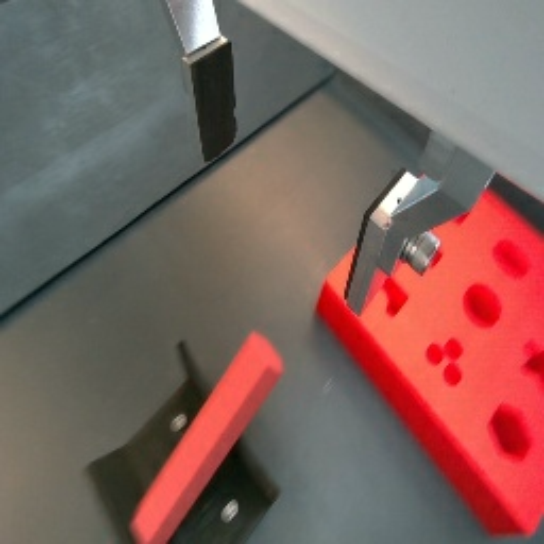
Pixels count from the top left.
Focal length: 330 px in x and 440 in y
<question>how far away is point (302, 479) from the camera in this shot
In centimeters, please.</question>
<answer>Roughly 31.0 cm from the viewpoint.</answer>
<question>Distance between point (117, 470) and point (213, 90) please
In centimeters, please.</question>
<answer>Roughly 25.6 cm in a straight line.</answer>
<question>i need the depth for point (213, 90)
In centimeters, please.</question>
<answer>Close to 14.5 cm.</answer>
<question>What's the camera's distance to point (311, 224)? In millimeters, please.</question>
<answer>Maybe 431 mm.</answer>
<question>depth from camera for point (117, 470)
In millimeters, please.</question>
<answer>I'd say 283 mm.</answer>
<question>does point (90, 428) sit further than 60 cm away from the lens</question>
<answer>no</answer>
